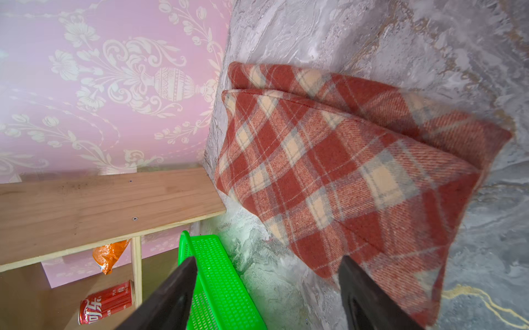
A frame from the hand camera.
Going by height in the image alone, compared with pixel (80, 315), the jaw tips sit higher.
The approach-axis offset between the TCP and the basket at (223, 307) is 15.3 centimeters.
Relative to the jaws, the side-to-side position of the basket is 8.6 centimeters left.
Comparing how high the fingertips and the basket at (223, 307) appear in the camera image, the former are higher.
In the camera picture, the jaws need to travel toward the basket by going down.
